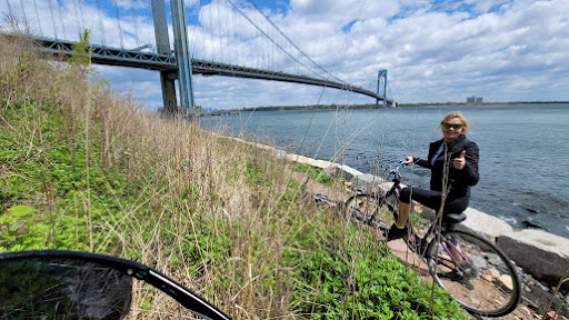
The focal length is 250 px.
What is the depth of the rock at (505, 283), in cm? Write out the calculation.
Edges: (496, 281), (512, 281)
Actual size ≈ 16.0 cm
Size in the image = 512 - 496 = 16 px
Distance = focal length · actual size / size in the image = 250 · 16.0 / 16 = 250.0 cm
